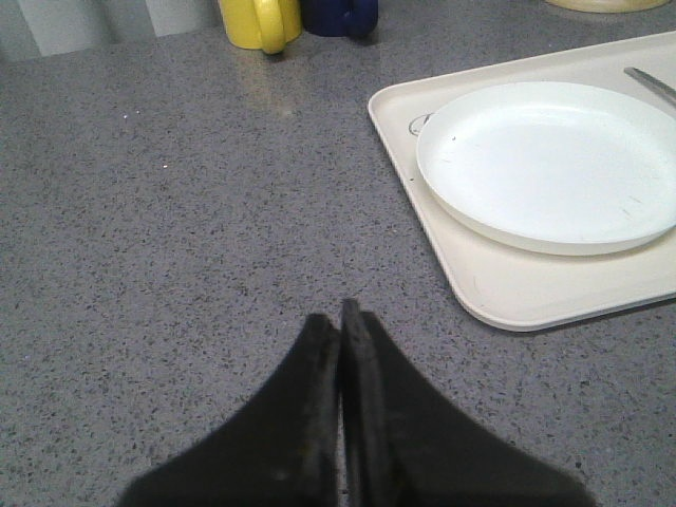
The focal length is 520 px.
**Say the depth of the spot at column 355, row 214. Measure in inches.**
The depth is 14.1 inches.

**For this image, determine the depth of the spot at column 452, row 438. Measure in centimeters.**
That's 6.9 centimeters.

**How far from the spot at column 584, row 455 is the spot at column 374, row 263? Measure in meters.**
My estimate is 0.149 meters.

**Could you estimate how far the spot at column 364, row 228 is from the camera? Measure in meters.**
It's about 0.347 meters away.

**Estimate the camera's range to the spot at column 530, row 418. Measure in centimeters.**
Maybe 24.3 centimeters.

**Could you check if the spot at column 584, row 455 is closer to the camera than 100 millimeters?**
nope

